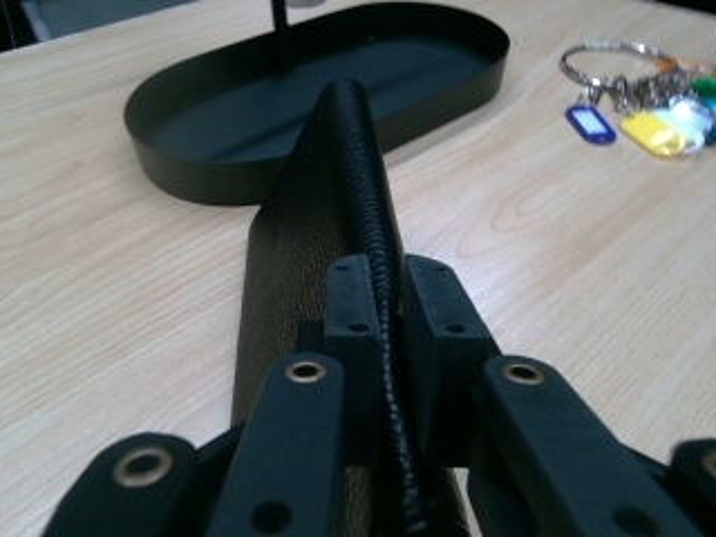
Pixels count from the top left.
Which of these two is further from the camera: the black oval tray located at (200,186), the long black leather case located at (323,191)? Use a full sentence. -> Of the two, the black oval tray located at (200,186) and the long black leather case located at (323,191), the farther is the black oval tray.
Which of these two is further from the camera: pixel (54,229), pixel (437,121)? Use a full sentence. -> Of the two, pixel (54,229) and pixel (437,121), the farther is pixel (437,121).
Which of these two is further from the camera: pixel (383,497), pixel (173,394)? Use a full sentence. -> Of the two, pixel (383,497) and pixel (173,394), the farther is pixel (173,394).
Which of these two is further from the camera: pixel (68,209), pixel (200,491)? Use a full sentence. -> Of the two, pixel (68,209) and pixel (200,491), the farther is pixel (68,209).
